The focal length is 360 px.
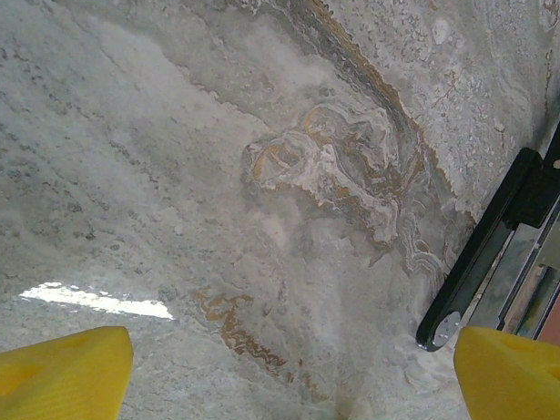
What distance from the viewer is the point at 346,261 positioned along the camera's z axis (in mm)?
178

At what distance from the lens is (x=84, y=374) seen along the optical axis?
75 millimetres

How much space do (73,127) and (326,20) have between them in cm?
9.1

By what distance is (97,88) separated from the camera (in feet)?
0.32

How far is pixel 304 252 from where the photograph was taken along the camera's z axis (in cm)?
16.1

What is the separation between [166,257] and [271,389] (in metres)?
0.10

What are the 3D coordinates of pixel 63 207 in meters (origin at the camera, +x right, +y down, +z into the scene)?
(-0.063, -0.001, 0.104)

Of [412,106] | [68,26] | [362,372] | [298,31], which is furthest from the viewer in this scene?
[362,372]

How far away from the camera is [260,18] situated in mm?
115

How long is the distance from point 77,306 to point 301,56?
0.11 metres

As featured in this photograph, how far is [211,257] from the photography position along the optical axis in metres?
0.14

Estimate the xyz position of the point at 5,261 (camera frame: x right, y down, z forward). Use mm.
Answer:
(-78, 14, 101)

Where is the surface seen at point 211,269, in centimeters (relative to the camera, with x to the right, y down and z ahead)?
(-2.6, 2.3, 13.8)

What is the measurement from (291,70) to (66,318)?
112mm

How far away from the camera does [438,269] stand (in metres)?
0.23

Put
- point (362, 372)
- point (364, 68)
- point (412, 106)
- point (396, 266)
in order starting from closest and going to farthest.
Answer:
1. point (364, 68)
2. point (412, 106)
3. point (396, 266)
4. point (362, 372)

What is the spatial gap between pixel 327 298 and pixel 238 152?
0.303ft

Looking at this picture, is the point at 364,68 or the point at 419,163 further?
the point at 419,163

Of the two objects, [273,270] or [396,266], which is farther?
[396,266]

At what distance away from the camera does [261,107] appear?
12.6cm

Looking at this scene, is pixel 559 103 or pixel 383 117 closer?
pixel 383 117

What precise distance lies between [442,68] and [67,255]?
173 millimetres

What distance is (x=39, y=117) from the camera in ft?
0.31
